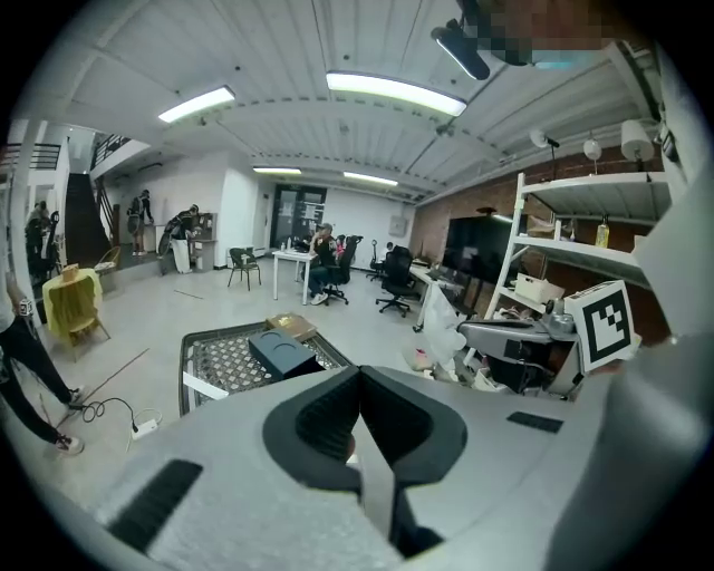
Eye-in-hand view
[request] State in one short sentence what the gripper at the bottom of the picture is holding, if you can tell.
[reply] The gripper doesn't appear to be clearly holding any object.
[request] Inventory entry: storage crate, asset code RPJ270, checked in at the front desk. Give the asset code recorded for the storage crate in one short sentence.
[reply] The storage crate's asset code is RPJ270.
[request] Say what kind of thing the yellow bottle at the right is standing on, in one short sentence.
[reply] The yellow bottle is standing on a white shelf.
[request] Next: the dark box near (x=283, y=354) or the surface at (x=366, y=214), which is closer to the camera?
[reply] dark box near (x=283, y=354)
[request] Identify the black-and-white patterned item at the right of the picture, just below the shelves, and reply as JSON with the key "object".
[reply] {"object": "square fiducial marker"}
[request] Give me the depth of the surface at (x=335, y=137). I need it in m.
[reply] 2.50
[request] What's the camera's distance to the surface at (x=402, y=145)? I need it in m.
[reply] 2.44
[request] Which is further off, the tan box near (x=290, y=325) or the surface at (x=450, y=158)?
[reply] surface at (x=450, y=158)
